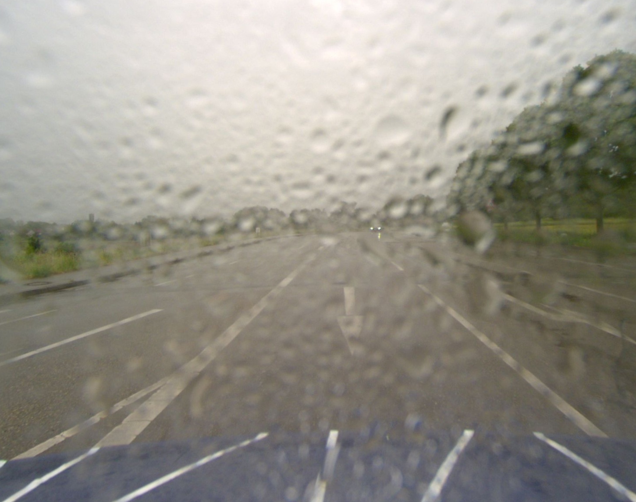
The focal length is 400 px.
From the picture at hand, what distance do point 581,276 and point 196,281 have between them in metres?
11.4

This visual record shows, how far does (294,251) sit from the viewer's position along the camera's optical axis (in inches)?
954

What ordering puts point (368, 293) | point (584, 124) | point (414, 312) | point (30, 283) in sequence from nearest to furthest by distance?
point (414, 312), point (368, 293), point (30, 283), point (584, 124)

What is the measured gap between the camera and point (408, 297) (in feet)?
28.3

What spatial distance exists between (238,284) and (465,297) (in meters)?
6.56

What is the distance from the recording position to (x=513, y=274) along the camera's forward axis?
1117cm

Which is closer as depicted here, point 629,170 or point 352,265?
point 352,265

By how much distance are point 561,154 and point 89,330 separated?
89.0ft

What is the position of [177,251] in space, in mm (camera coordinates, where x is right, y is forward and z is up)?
(-8500, 24647, -16)

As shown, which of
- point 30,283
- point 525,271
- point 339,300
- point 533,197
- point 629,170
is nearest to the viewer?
point 339,300

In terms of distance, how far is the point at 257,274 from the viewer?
1415 cm

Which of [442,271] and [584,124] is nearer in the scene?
[442,271]

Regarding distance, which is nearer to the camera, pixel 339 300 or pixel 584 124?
pixel 339 300

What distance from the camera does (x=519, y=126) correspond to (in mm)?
35504

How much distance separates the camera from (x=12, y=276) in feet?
46.4

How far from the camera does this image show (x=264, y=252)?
80.7 feet

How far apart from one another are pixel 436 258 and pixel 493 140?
26511mm

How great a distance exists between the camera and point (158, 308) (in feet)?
29.2

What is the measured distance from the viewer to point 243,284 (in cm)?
1182

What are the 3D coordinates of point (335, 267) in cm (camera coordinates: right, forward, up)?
(66, 1463, -59)

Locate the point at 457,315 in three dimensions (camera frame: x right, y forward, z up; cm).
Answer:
(237, 671, -109)

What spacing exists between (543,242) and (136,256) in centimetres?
2279

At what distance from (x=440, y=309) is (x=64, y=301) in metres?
9.49
